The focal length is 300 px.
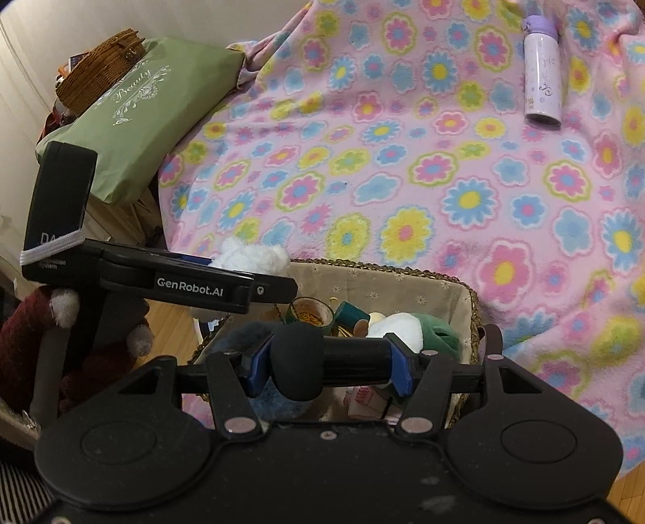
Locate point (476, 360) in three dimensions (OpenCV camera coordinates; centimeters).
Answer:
(10.9, 6.9, 19.8)

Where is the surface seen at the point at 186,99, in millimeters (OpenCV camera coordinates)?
(-299, -351, 503)

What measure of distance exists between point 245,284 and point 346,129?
435mm

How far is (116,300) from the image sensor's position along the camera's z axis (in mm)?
141

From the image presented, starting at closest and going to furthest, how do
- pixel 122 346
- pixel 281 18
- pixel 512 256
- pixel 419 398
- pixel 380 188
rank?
pixel 419 398
pixel 122 346
pixel 512 256
pixel 380 188
pixel 281 18

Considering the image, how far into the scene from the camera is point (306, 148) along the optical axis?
492 mm

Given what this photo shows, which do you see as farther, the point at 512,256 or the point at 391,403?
the point at 512,256

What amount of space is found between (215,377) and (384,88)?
1.786 ft

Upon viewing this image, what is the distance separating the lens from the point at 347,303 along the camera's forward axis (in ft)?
1.01

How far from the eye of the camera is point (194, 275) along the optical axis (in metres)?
0.14

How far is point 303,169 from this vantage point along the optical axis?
448 mm

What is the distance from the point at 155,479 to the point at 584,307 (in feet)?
0.99

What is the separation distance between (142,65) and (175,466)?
0.79 metres

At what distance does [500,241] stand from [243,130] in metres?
0.52

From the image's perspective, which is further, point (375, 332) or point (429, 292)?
point (429, 292)

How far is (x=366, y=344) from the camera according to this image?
4.77 inches

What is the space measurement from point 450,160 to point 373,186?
110mm

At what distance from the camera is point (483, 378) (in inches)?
3.19

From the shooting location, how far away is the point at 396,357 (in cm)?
11.2

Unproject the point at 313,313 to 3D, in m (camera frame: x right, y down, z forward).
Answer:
(-0.017, 0.048, 0.319)

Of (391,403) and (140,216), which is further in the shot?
(140,216)

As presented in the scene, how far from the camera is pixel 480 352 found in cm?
20.8

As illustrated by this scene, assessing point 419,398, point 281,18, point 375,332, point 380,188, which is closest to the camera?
point 419,398
